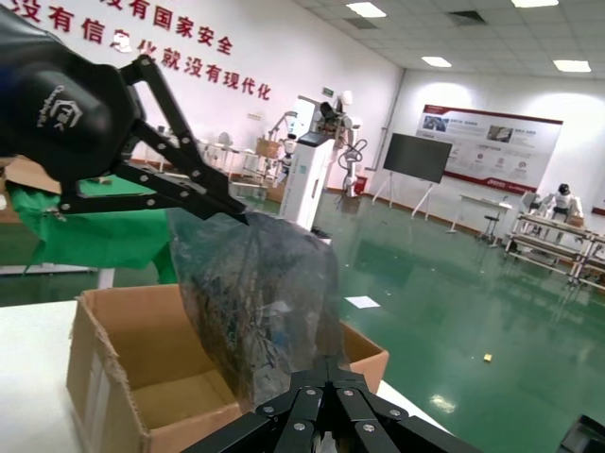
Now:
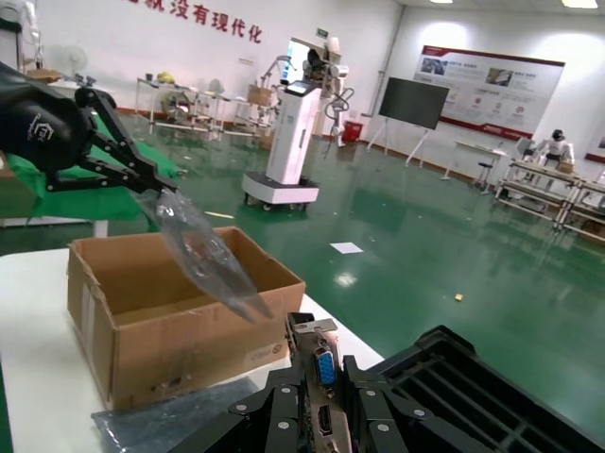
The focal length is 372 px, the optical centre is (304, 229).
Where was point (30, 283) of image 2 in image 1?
[20, 347]
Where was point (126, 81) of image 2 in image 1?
hidden
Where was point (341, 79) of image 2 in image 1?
[355, 131]
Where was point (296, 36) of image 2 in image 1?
[303, 94]
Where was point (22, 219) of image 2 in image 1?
[20, 267]
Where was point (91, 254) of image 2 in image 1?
[103, 310]
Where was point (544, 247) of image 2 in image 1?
[560, 302]
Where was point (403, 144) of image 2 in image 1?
[407, 198]
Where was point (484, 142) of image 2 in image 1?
[489, 195]
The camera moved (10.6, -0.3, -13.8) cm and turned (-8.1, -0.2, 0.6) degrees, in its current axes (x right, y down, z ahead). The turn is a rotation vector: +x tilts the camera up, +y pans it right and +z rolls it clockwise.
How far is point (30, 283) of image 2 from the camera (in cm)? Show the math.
In image 1: (20, 347)
Lens distortion: small
With the camera's turn undone = (20, 347) rotated by (8.1, 0.2, -0.6) degrees = (33, 294)
Disparity in y = 294 − 283 = 11 px
Pixels from centre = 294 − 229 = 65 px
Depth = (focal length × move down − pixels from centre × move ahead) ÷ disparity = (372 × (-0.3) − 65 × (-13.8)) ÷ 11 = (-111.6 − (-897)) ÷ 11 = 785.4 ÷ 11 = 71.4 cm
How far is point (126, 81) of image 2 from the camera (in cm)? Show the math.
In image 1: hidden, so can't triangulate
Depth ≈ 537.6 cm
